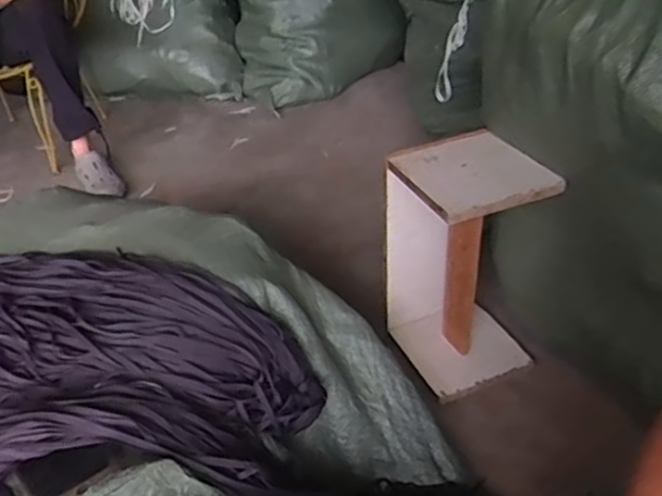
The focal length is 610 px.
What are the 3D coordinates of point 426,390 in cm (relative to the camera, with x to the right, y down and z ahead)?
(18.5, 27.6, 119.6)

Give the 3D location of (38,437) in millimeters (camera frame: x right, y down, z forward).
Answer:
(-299, 193, 617)

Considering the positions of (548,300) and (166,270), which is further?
(548,300)

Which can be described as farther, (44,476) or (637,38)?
(637,38)

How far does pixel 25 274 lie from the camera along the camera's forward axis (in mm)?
856

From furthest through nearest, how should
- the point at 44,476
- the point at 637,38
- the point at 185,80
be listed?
the point at 185,80, the point at 637,38, the point at 44,476

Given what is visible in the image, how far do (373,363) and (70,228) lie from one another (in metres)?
0.553

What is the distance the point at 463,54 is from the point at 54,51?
1.084 m

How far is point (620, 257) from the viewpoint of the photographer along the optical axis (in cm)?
92.9

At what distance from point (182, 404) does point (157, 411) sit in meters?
0.041

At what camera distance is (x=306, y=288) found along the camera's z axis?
3.368 feet

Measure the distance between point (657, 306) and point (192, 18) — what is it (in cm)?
209.5

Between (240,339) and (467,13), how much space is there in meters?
1.067

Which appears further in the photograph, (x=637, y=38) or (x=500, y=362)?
(x=500, y=362)

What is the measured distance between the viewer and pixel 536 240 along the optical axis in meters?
1.071

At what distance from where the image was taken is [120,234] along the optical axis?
956 mm

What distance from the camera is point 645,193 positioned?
87.3 centimetres

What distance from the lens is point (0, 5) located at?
5.599 ft

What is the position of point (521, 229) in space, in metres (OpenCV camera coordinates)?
(0.343, -0.032, 1.116)

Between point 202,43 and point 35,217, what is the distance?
1597mm

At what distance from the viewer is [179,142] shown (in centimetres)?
207.3

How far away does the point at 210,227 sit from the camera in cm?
96.4

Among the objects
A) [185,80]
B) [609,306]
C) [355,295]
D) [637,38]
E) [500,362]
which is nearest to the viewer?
[637,38]
